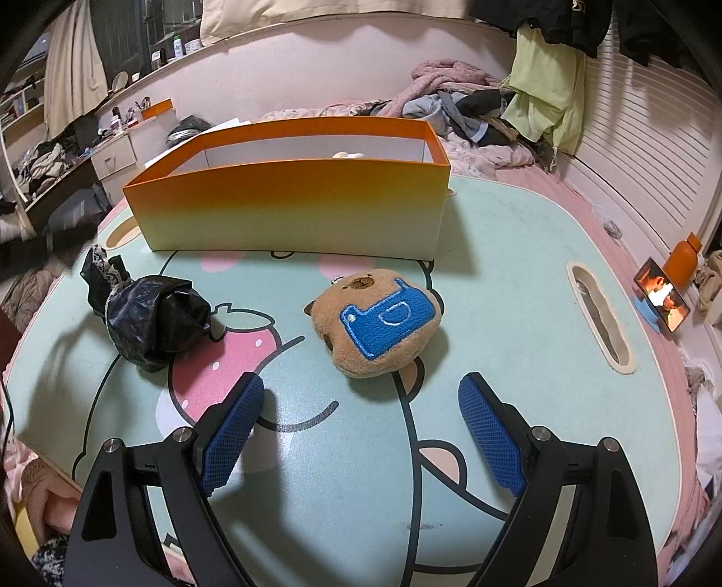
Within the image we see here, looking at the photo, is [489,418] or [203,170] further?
[203,170]

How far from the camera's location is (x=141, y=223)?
0.174 metres

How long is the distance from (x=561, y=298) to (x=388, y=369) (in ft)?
0.457

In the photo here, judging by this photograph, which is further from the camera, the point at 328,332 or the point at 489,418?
the point at 328,332

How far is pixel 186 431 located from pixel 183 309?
2.93 inches

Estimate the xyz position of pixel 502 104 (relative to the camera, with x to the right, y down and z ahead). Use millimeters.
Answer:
(540, -749, 736)

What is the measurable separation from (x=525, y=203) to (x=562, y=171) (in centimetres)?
82.6

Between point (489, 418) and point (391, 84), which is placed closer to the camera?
point (489, 418)

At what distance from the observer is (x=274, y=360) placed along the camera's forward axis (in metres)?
0.131

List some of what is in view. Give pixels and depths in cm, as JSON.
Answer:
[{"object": "plush", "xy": [377, 323], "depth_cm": 10.9}, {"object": "black bag", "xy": [154, 316], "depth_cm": 10.8}, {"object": "orange box", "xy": [289, 208], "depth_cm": 15.9}, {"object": "mint cartoon-print table", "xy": [519, 253], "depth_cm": 18.5}]

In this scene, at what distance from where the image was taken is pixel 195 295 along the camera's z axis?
0.428 feet

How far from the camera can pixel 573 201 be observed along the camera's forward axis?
2.073 feet

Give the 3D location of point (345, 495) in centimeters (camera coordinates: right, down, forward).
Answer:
(-0.5, 7.5, 9.0)

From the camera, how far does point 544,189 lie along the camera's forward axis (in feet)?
2.159

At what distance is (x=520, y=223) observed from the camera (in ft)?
0.702

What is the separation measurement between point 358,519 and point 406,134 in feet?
0.932

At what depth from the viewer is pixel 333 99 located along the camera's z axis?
1086 mm

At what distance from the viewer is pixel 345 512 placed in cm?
8.5
